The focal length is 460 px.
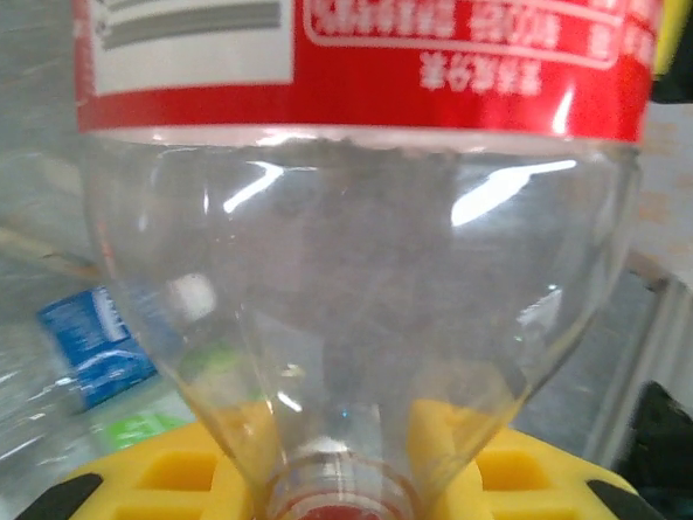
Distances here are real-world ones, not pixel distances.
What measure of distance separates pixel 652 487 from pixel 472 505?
1.576 feet

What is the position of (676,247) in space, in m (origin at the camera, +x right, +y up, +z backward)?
(0.447, 0.018, -0.630)

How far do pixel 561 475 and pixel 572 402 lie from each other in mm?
442

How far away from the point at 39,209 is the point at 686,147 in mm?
688

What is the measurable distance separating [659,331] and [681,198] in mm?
177

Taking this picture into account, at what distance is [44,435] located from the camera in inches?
8.77

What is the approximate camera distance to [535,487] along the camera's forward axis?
6.3 centimetres

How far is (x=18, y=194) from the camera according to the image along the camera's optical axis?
0.998 ft

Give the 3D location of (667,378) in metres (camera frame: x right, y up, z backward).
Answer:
(0.368, -0.135, -0.533)

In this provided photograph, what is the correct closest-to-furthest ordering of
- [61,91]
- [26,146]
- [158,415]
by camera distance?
1. [158,415]
2. [26,146]
3. [61,91]

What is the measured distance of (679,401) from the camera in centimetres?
52.0

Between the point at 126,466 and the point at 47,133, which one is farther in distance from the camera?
the point at 47,133

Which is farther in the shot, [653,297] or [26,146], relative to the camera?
[653,297]

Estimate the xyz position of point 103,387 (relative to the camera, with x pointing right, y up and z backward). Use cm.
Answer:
(-12.5, -6.5, -23.1)

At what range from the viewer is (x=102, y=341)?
231 mm

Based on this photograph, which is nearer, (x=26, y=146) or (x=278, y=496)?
(x=278, y=496)

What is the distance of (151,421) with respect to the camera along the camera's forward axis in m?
0.229

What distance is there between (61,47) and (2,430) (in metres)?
0.315

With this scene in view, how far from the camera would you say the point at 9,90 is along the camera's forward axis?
335 millimetres

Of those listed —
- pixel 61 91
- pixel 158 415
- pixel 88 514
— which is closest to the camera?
pixel 88 514

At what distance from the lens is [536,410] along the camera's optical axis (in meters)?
0.423

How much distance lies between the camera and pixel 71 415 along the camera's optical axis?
0.751 feet

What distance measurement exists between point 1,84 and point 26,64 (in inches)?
1.12
